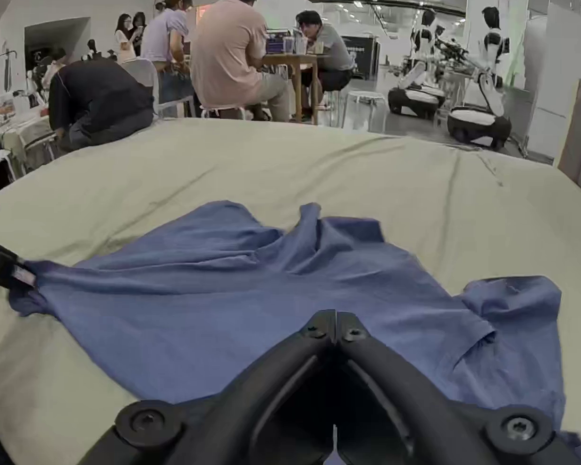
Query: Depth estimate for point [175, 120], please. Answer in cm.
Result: ~112.0 cm.
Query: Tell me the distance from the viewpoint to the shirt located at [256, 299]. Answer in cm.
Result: ~31.7 cm.
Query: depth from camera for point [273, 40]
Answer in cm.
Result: ~162.9 cm.
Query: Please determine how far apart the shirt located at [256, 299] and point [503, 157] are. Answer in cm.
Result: ~95.3 cm.
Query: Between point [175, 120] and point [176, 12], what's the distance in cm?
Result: ~94.7 cm.
